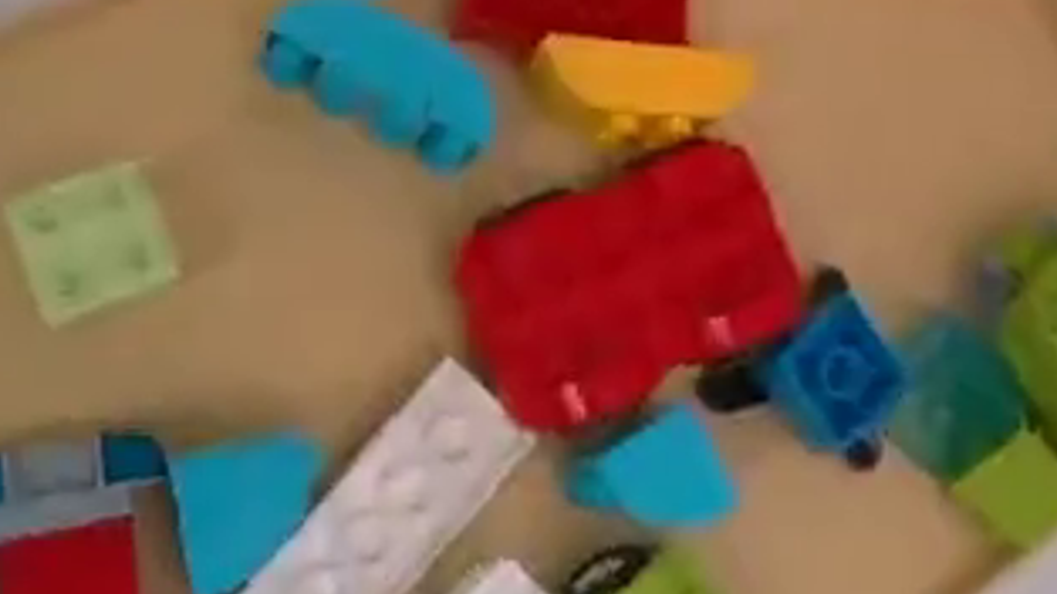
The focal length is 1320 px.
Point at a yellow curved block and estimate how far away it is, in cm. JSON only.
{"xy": [643, 82], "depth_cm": 36.3}
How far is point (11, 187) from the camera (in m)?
0.33
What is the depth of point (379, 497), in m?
0.33
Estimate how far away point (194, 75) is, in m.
0.35
